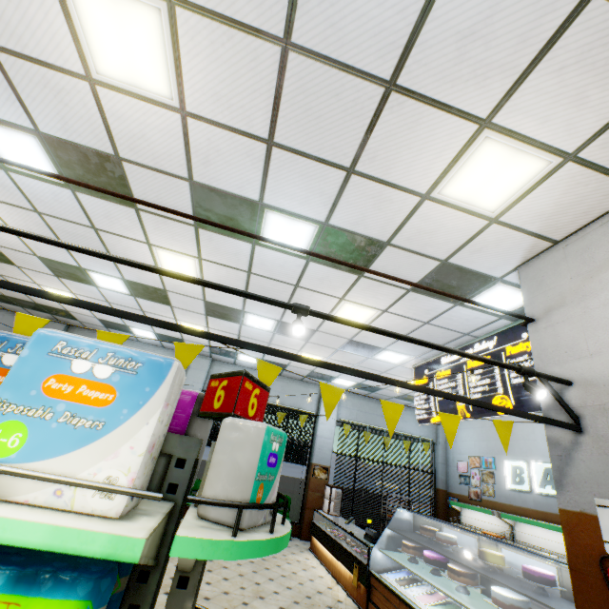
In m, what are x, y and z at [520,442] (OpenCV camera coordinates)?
(6.49, 4.17, 9.17)

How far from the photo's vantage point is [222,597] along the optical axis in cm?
504

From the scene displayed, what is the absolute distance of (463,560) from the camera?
4348 millimetres

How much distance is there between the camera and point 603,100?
2334 millimetres

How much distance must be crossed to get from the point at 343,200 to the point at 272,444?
306cm

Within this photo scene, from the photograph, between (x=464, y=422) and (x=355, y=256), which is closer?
(x=355, y=256)

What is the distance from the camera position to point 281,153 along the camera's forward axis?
3240 millimetres

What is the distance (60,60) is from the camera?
9.17ft

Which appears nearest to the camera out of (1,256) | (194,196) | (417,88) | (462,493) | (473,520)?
(417,88)

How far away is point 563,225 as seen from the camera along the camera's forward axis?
11.2 ft

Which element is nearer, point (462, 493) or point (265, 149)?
point (265, 149)

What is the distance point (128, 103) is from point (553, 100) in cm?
379

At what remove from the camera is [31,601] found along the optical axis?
78 centimetres

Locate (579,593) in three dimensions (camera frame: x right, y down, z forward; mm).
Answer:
(2316, 2436, 2568)

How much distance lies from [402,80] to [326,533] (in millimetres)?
9458

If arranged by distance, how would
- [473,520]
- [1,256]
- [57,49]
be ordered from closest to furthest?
[57,49] → [1,256] → [473,520]

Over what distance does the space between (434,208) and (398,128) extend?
3.58 ft

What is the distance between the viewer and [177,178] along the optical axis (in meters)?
3.81

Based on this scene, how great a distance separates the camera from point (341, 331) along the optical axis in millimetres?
7105

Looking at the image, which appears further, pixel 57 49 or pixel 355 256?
pixel 355 256

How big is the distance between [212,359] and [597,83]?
1150 centimetres

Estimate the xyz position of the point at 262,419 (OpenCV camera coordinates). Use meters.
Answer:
(-0.23, 0.63, 1.66)

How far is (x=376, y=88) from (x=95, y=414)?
116 inches
